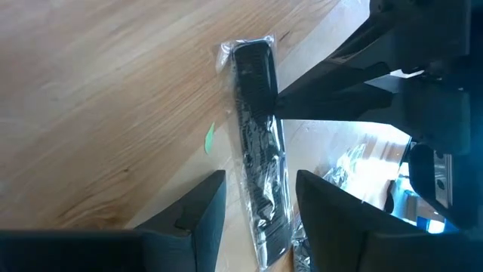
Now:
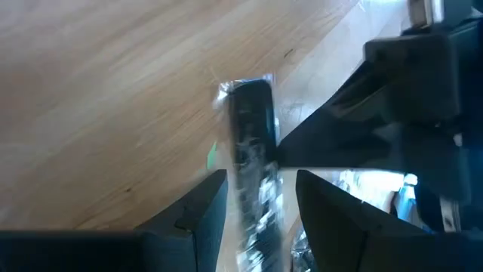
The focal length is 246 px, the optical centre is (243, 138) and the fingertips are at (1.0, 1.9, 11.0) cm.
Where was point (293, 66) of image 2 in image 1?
[290, 49]
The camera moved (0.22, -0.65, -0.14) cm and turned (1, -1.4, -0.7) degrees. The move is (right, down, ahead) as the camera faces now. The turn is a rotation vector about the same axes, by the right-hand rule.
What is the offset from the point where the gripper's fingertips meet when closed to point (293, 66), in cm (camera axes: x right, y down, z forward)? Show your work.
Same point in image 1: (290, 49)
Lens distortion: small
Corrected for the turn = (290, 49) rotated by (-1, 1.4, 0.7) degrees = (297, 54)
Disparity in y = 54 - 66 = -12 px
Pixels from centre = 54 - 138 = -84 px
Depth = (focal length * move down - pixels from centre * move ahead) / disparity = (246 * (-0.65) - (-84) * (-0.14)) / (-12) = (-159.9 - 11.76) / (-12) = -171.66 / (-12) = 14.3 cm
Right of the camera = (x - centre x) * depth / focal length = (293 - 243) * 14.3 / 246 = 2.9 cm
Down from the camera = (y - centre y) * depth / focal length = (66 - 138) * 14.3 / 246 = -4.2 cm
Offset = (right, down, depth) - fingertips = (2.9, -4.2, 14.3) - (1.0, 1.9, 11.0) = (1.9, -6.1, 3.3) cm
If I closed now, would that point be between the fingertips? no
